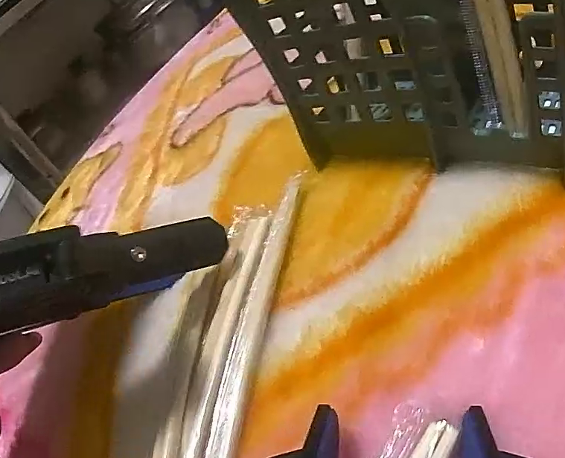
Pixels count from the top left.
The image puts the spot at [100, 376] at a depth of 19.8 cm.
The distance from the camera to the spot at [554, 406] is 9.6 cm.
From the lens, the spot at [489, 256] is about 13.5 cm away.
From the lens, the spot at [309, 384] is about 13.9 cm away.
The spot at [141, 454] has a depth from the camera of 15.6 cm.
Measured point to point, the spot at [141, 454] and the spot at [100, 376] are 5.6 cm apart.
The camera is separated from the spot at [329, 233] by 17.8 cm.
